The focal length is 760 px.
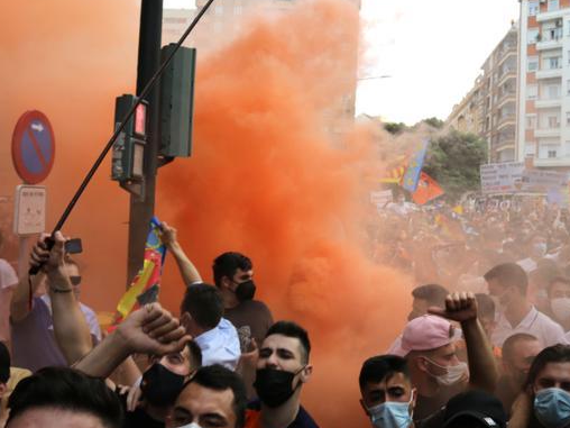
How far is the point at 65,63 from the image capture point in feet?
44.6

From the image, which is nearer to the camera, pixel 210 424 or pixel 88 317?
pixel 210 424

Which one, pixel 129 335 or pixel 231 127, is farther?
pixel 231 127

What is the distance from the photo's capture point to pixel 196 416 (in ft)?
9.42

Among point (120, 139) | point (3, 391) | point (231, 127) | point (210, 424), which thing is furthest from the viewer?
point (231, 127)

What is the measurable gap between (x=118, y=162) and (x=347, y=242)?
620cm

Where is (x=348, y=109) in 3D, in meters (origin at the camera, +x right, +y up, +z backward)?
(1.05, 1.71, -12.43)

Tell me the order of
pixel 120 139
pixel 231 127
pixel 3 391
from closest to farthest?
pixel 3 391 < pixel 120 139 < pixel 231 127

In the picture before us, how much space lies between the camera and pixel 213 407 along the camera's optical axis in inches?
114

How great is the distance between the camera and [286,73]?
11.8m

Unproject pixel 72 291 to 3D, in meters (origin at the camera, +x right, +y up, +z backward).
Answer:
(-1.02, -0.38, -3.93)

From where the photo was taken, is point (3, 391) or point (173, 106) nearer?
point (3, 391)

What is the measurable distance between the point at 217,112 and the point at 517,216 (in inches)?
482

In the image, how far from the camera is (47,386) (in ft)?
7.50

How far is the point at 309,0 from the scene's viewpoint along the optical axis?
11710 mm

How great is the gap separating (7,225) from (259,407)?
976 centimetres

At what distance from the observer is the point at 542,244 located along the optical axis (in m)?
14.5

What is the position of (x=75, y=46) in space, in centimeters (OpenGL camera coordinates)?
(-358, 292, -1379)

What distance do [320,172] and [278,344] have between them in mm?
7900

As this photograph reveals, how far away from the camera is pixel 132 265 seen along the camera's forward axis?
20.7 ft

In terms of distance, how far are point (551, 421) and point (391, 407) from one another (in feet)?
2.31

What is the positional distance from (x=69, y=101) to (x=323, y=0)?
4.59 meters

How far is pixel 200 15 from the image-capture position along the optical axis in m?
4.78
